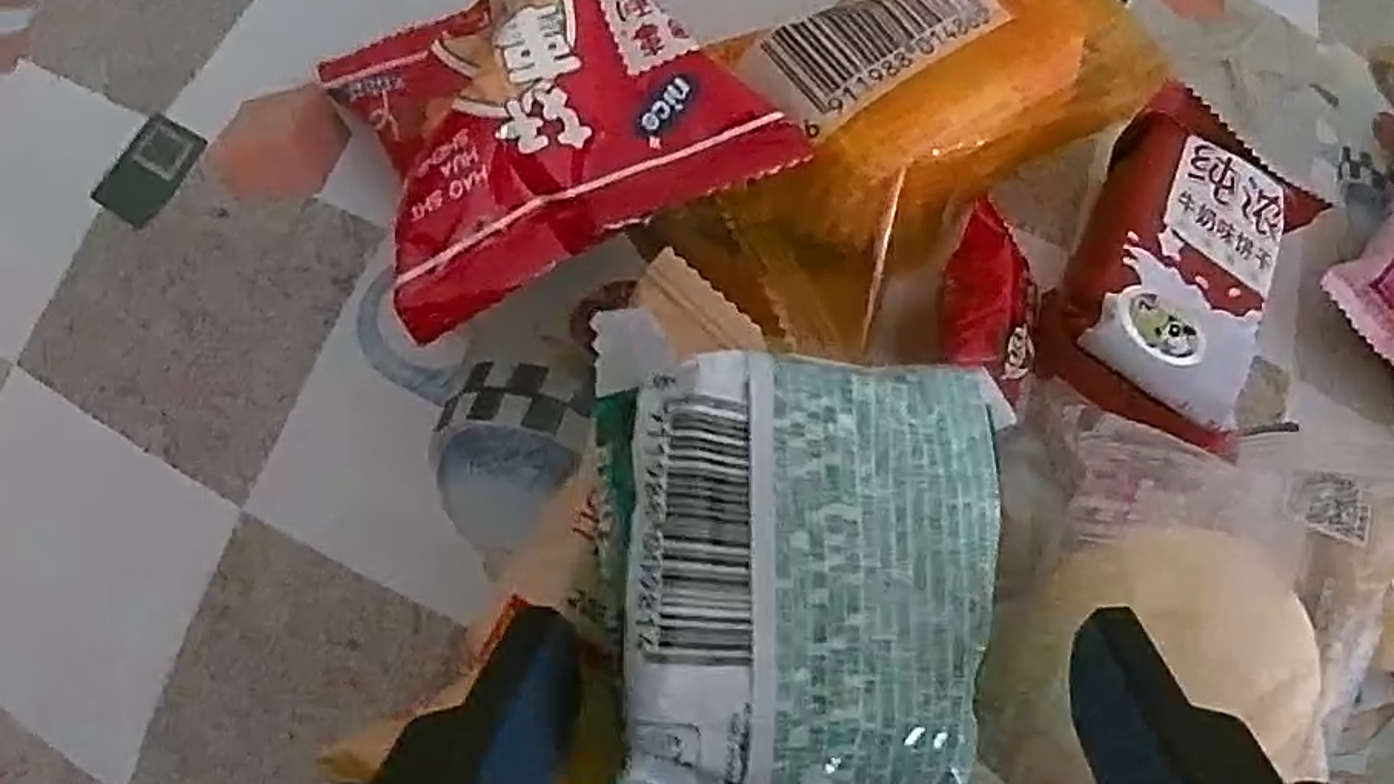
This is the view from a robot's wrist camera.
1. Depth of the barcode at (698, 488) from the viewer?
Roughly 11.9 cm from the viewpoint.
2. What is the longest dimension of the barcode at (698, 488)?
Looks like 3.4 cm.
3. Give your best guess for how wide the barcode at (698, 488) is.
The barcode at (698, 488): about 1.2 cm.
